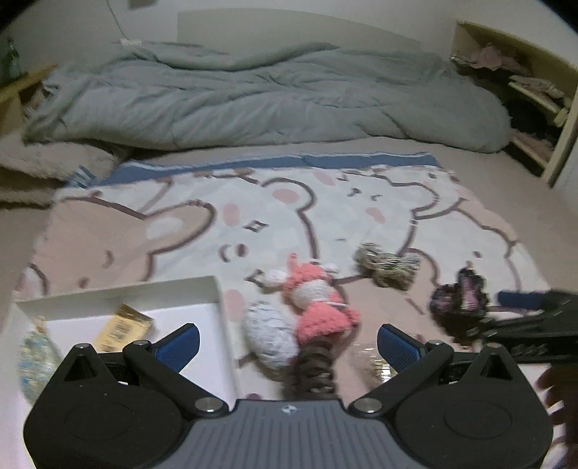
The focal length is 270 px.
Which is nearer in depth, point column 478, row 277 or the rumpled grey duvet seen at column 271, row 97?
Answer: point column 478, row 277
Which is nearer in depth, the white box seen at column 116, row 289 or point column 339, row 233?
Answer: white box seen at column 116, row 289
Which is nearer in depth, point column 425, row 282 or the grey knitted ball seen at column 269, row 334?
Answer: grey knitted ball seen at column 269, row 334
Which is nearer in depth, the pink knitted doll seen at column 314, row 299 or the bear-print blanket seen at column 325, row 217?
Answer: pink knitted doll
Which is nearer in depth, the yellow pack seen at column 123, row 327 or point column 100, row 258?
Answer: yellow pack seen at column 123, row 327
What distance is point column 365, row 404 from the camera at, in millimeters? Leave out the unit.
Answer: 60
